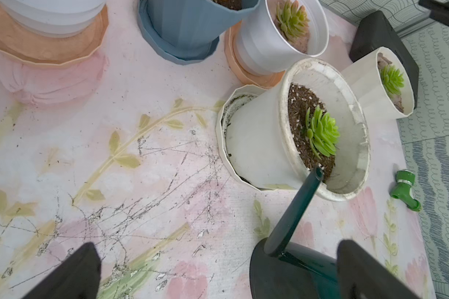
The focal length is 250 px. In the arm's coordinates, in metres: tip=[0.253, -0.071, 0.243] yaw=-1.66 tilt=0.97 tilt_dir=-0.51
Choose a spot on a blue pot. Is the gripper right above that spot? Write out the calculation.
Blue pot: at (190, 19)
Where the gripper would land: (113, 234)
Offset right in the image ~ 0.038 m
Offset up in the image ~ 0.225 m
Image right, in the arm's axes = (cos(yaw), sin(yaw)) = (cos(-1.66), sin(-1.66)) = (-0.089, -0.996)
Image up, in the arm's axes = (-sin(yaw), cos(yaw)) = (0.996, -0.089)
Move = offset right * image right + offset up * image up = 0.038 * (-0.089, -0.996) + 0.225 * (0.996, -0.089) = (0.221, -0.058) m
Target = tip + move = (0.253, -0.071) + (0.221, -0.058) = (0.474, -0.129) m
Length of the move = sqrt(0.221**2 + (-0.058)**2) = 0.228 m
Lined up (within 0.02 m)? 0.228 >= 0.02, so no
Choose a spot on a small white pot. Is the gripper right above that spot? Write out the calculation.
Small white pot: at (265, 53)
Where the gripper would land: (113, 234)
Offset right in the image ~ 0.165 m
Offset up in the image ~ 0.230 m
Image right, in the arm's axes = (cos(yaw), sin(yaw)) = (cos(-1.66), sin(-1.66)) = (-0.089, -0.996)
Image up, in the arm's axes = (-sin(yaw), cos(yaw)) = (0.996, -0.089)
Move = offset right * image right + offset up * image up = 0.165 * (-0.089, -0.996) + 0.230 * (0.996, -0.089) = (0.214, -0.185) m
Target = tip + move = (0.253, -0.071) + (0.214, -0.185) = (0.467, -0.256) m
Length of the move = sqrt(0.214**2 + (-0.185)**2) = 0.283 m
Lined up (within 0.02 m)? 0.283 >= 0.02, so no
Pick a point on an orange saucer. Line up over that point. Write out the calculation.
Orange saucer: at (30, 48)
Where the gripper would land: (113, 234)
Offset right in the image ~ -0.116 m
Offset up in the image ~ 0.181 m
Image right, in the arm's axes = (cos(yaw), sin(yaw)) = (cos(-1.66), sin(-1.66)) = (-0.089, -0.996)
Image up, in the arm's axes = (-sin(yaw), cos(yaw)) = (0.996, -0.089)
Move = offset right * image right + offset up * image up = -0.116 * (-0.089, -0.996) + 0.181 * (0.996, -0.089) = (0.191, 0.099) m
Target = tip + move = (0.253, -0.071) + (0.191, 0.099) = (0.444, 0.028) m
Length of the move = sqrt(0.191**2 + 0.099**2) = 0.215 m
Lined up already (within 0.02 m)? 0.215 >= 0.02, so no
